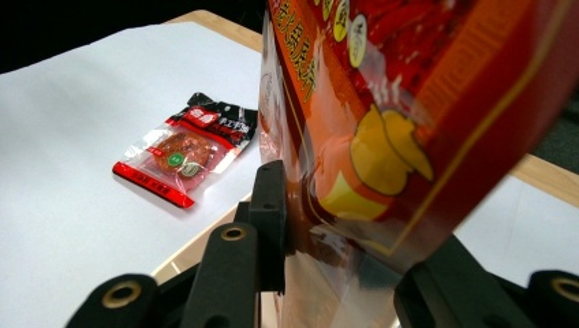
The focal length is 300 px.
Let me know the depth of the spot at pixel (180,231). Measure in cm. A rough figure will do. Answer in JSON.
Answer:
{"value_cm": 29}
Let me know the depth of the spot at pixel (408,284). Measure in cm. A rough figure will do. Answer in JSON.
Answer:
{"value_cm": 7}
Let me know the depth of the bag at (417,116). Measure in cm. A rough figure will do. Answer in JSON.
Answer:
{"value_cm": 4}
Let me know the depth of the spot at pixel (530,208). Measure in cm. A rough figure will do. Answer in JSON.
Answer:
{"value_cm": 30}
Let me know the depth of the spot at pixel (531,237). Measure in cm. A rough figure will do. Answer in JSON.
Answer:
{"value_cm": 28}
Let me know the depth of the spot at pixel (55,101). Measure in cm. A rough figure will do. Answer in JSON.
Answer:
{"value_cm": 43}
